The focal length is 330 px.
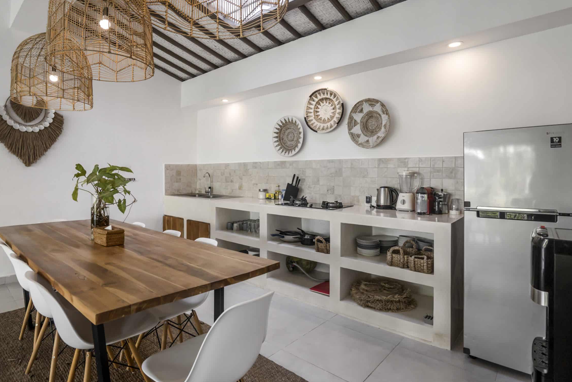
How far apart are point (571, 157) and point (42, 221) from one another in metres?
5.03

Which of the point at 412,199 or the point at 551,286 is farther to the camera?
the point at 412,199

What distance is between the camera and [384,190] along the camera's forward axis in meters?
3.13

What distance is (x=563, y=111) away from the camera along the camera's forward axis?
245 centimetres

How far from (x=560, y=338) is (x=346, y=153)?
2605 millimetres

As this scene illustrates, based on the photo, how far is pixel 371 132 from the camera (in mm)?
3379

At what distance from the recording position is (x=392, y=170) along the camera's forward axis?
3.27 metres

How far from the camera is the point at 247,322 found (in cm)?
119

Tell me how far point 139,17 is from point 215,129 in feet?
11.5

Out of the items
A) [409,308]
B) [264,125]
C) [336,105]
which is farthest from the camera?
[264,125]

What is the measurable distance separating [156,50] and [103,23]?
3.14m

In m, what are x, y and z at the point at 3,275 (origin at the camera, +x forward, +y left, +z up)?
(3.61, 3.21, -0.95)

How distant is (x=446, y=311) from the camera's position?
2.37 meters

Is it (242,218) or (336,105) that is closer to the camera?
(336,105)

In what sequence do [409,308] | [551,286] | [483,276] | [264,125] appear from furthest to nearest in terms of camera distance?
[264,125] → [409,308] → [483,276] → [551,286]

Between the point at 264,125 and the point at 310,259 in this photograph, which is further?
the point at 264,125

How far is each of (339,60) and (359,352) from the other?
259 cm

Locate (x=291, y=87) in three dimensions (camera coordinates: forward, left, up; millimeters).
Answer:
(3965, -68, 1268)

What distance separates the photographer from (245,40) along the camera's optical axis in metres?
3.75

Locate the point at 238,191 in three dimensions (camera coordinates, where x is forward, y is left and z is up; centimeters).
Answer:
(472, 70, -1)

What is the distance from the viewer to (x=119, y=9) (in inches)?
61.8

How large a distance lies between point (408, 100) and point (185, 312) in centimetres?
271

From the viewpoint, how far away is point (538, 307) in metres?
1.99
